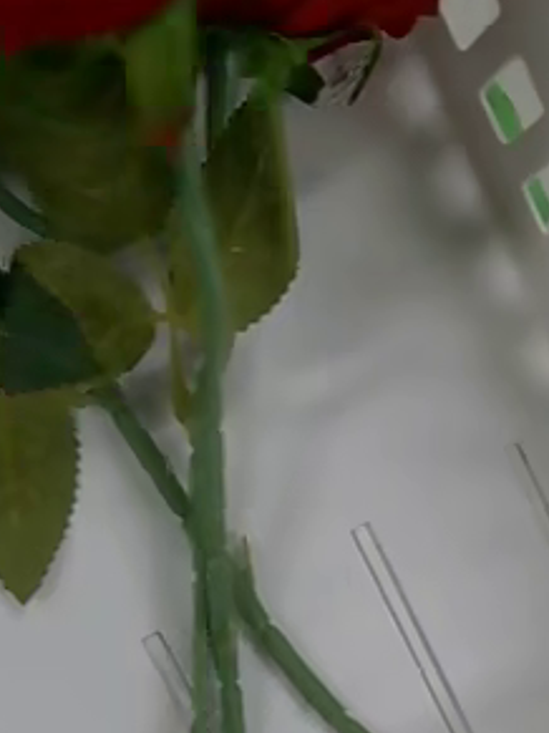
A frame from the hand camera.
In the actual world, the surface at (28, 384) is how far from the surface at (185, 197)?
4.8 cm.

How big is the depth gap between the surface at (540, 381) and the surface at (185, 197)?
6.1 cm.

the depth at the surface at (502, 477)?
26.0 cm.

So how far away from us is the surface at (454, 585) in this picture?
25.4 cm.

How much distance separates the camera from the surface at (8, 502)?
23.1 cm.

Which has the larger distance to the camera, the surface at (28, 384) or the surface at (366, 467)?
The surface at (366, 467).

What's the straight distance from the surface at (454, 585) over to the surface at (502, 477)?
3.1 cm.

